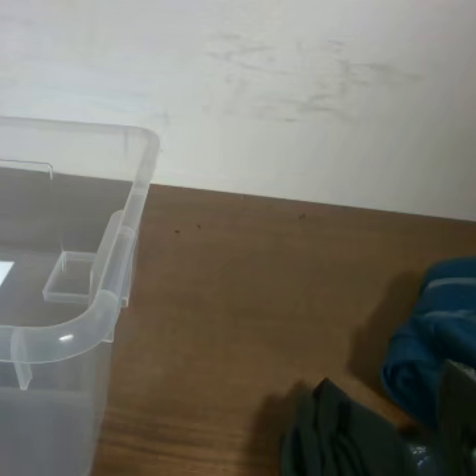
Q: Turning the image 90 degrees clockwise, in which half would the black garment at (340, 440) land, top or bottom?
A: bottom
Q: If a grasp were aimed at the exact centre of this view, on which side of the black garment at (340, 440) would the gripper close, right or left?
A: left
